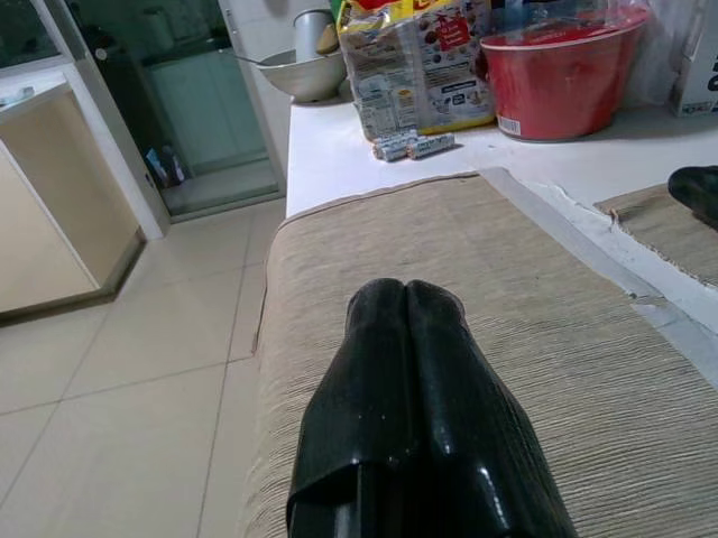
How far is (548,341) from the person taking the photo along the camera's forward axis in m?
0.215

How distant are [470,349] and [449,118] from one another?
1.444ft

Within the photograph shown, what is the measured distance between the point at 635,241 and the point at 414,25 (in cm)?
29.1

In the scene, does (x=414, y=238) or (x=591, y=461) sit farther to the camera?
(x=414, y=238)

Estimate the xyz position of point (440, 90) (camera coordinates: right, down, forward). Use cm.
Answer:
(7.7, -18.2, 45.7)

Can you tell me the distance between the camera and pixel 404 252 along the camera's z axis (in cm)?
30.2

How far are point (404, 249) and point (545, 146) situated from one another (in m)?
0.198

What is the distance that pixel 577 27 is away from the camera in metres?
0.384

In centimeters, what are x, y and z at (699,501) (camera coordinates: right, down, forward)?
(10.9, 7.5, 14.7)

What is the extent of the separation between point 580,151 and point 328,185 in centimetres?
22.4

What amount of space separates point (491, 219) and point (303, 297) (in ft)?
0.466

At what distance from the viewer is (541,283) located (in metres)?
0.251

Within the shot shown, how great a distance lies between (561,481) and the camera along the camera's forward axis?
15.9 centimetres

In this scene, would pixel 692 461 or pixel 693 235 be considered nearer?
pixel 692 461

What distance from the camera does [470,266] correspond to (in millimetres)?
275

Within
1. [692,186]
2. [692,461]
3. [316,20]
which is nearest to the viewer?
[692,461]

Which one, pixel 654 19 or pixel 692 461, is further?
pixel 654 19

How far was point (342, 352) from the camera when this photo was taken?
0.251 feet

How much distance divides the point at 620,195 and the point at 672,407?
0.601 ft

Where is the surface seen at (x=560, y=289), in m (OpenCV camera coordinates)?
(0.106, 0.011, 0.243)

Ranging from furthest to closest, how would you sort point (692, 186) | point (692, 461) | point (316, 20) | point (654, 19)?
point (316, 20), point (654, 19), point (692, 186), point (692, 461)

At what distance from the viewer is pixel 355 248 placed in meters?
0.318

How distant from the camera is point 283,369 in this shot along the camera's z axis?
0.234 meters
